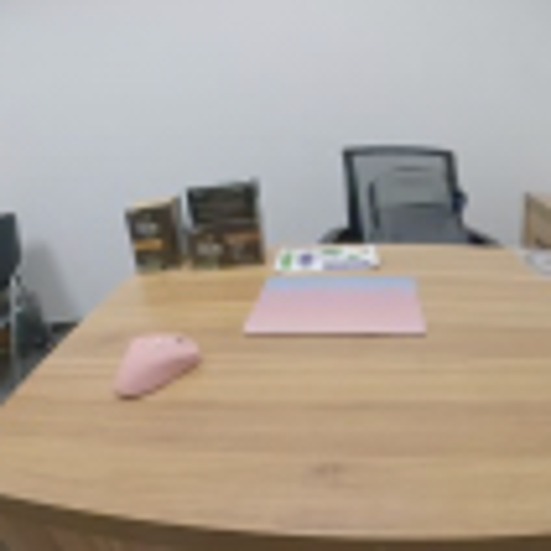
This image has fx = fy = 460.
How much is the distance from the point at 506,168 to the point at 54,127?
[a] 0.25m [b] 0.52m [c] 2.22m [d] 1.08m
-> c
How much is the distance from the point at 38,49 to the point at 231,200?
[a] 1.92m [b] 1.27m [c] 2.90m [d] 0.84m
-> a
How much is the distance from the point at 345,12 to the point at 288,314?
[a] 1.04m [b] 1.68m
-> b
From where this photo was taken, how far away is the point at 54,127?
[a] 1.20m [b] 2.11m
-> b
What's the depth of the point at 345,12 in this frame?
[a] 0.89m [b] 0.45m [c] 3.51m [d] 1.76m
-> d
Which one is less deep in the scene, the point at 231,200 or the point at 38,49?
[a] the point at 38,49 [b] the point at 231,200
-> b
